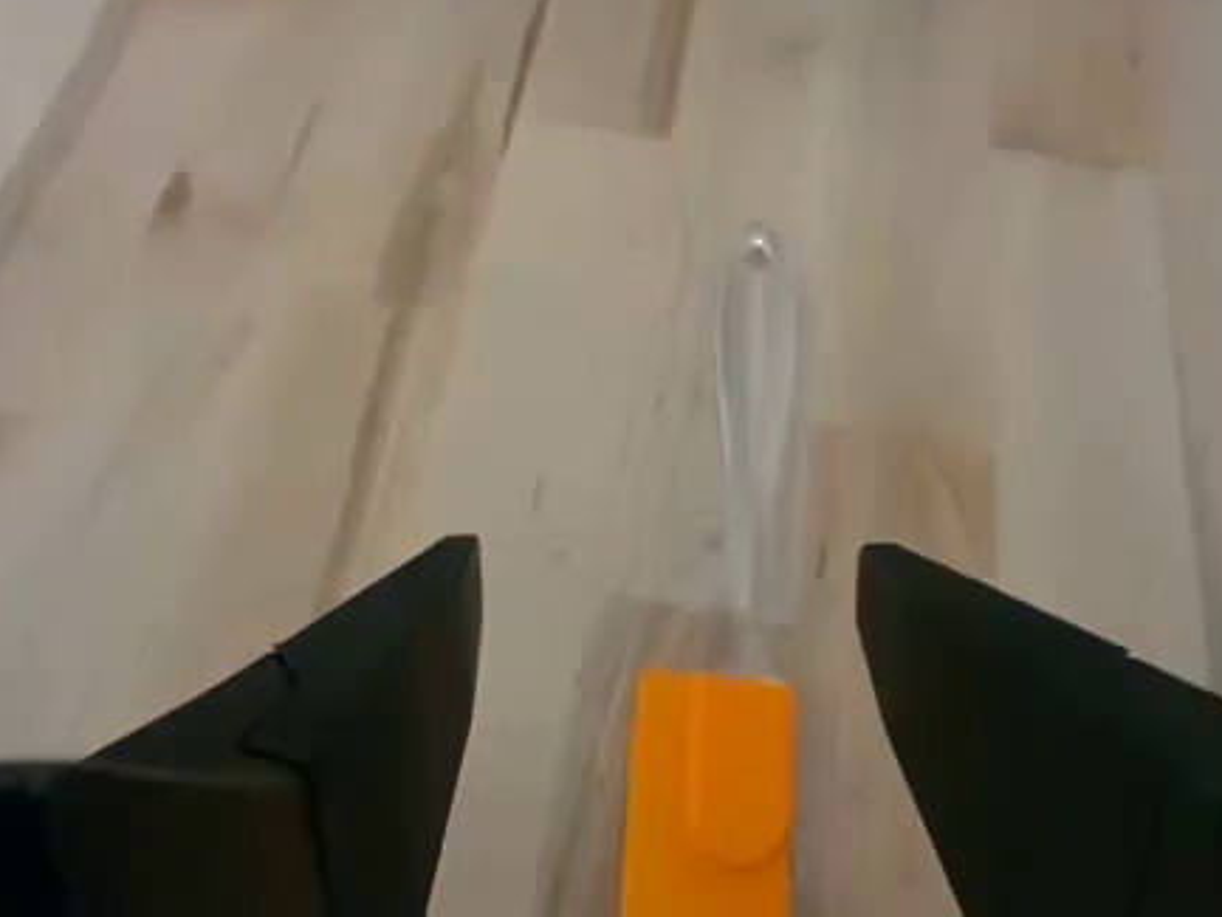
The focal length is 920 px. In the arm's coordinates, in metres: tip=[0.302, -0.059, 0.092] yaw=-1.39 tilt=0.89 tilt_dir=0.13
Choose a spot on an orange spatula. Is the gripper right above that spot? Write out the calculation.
Orange spatula: pixel (709, 802)
Going straight down, the gripper lands at: (605, 757)
Error right in the picture ≈ 0.021 m
Error up in the picture ≈ -0.012 m
Picture right, in the arm's axes = (cos(yaw), sin(yaw)) = (cos(-1.39), sin(-1.39)) = (0.180, -0.984)
Picture up, in the arm's axes = (-sin(yaw), cos(yaw)) = (0.984, 0.180)
Move = error right × picture right + error up × picture up = 0.021 × (0.180, -0.984) + (-0.012) × (0.984, 0.180) = (-0.008, -0.023) m
New position = tip + move = (0.302, -0.059) + (-0.008, -0.023) = (0.294, -0.082) m
Length of the move = √((-0.008)² + (-0.023)²) = 0.024 m
Lined up (within 0.02 m)? 0.024 ≥ 0.02, so no
